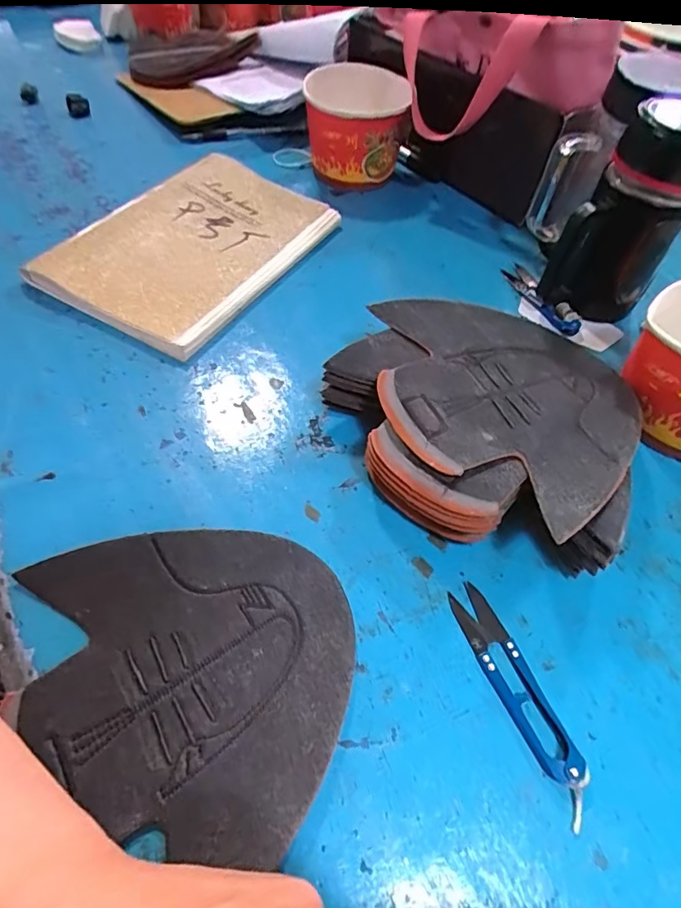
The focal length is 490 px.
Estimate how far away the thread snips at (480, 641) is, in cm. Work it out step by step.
Endpoints: (448, 593), (580, 828)
Physical size ~ 14.4 cm
Apparent size = sqrt((580 - 448)**2 + (828 - 593)**2) = 270 px
Depth = focal length * physical size / apparent size = 490 * 14.4 / 270 = 26.1 cm
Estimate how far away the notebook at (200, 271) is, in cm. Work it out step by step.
Endpoints: (20, 273), (340, 217)
Physical size ~ 29.9 cm
Apparent size = sqrt((340 - 20)**2 + (273 - 217)**2) = 325 px
Depth = focal length * physical size / apparent size = 490 * 29.9 / 325 = 45.1 cm
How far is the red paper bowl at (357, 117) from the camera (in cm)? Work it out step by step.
Endpoints: (356, 63), (356, 188)
Physical size ~ 13.5 cm
Apparent size = 188 - 63 = 125 px
Depth = focal length * physical size / apparent size = 490 * 13.5 / 125 = 52.9 cm
